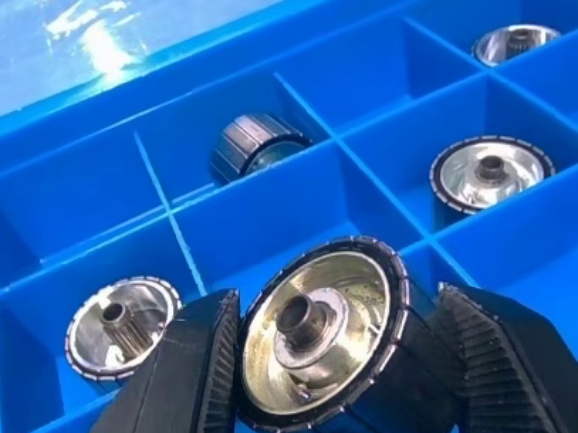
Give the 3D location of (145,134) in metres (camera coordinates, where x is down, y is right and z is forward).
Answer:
(-0.028, -0.050, 0.193)

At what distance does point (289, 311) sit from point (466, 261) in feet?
0.275

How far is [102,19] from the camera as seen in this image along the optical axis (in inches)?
14.46

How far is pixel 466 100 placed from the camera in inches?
7.34

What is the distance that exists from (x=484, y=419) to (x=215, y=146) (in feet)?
0.493

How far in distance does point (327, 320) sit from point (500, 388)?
0.025 metres

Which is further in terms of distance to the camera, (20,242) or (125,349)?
(20,242)

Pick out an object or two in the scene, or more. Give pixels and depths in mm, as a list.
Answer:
- metal roller (328, 352): 79 mm

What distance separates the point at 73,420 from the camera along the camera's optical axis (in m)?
0.128

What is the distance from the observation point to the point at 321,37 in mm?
201

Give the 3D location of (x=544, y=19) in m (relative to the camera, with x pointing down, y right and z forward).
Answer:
(-0.075, 0.097, 0.218)

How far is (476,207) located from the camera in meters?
0.165

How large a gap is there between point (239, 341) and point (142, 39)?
292mm

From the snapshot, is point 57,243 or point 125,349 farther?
point 57,243

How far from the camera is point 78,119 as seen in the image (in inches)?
7.18

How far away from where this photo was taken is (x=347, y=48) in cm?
20.6

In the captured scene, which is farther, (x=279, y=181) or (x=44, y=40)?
(x=44, y=40)

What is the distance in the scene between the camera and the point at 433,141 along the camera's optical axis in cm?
19.1
